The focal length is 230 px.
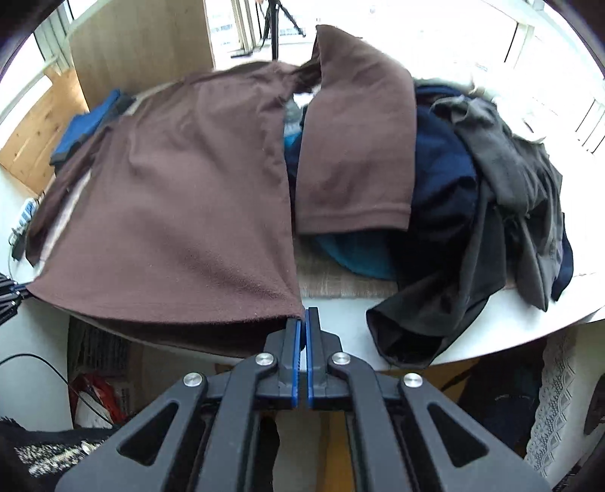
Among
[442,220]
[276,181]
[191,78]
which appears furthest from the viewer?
[191,78]

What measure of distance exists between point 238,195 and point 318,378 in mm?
179

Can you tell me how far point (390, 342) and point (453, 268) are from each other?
8.0 cm

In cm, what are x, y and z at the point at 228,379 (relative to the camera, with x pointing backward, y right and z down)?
(-6.6, -2.5, 4.2)

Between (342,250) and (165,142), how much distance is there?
0.937 ft

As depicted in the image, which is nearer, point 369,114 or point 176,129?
point 369,114

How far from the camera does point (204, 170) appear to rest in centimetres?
22.3

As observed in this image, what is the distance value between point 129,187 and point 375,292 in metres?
0.310

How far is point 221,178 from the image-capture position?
21.7 cm

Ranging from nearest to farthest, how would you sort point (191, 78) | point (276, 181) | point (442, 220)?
1. point (442, 220)
2. point (276, 181)
3. point (191, 78)

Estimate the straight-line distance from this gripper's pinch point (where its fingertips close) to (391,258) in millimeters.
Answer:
108

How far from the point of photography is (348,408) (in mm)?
64

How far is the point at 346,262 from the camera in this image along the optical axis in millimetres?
212

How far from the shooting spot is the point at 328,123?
0.625ft

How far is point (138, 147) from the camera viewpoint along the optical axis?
0.887 ft

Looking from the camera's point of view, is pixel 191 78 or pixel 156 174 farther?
pixel 191 78

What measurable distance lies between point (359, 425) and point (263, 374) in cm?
3.6

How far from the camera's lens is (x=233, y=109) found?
26.5 cm

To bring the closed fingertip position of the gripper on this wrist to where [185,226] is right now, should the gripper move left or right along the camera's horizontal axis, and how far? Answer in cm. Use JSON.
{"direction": "left", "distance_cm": 10.5}

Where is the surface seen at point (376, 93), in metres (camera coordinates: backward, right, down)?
(-0.177, 0.071, -0.150)

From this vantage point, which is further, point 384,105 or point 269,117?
point 269,117

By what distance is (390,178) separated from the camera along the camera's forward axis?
0.166 meters

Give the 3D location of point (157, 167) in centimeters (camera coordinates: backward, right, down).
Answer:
(-23.2, -17.8, -10.2)

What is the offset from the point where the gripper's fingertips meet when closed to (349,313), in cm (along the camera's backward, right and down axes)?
(-7.3, 4.1, 2.0)

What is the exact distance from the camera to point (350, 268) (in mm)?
212

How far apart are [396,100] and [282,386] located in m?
0.225

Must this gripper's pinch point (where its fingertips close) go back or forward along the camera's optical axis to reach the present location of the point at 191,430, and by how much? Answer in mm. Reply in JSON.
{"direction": "back", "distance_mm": 85}
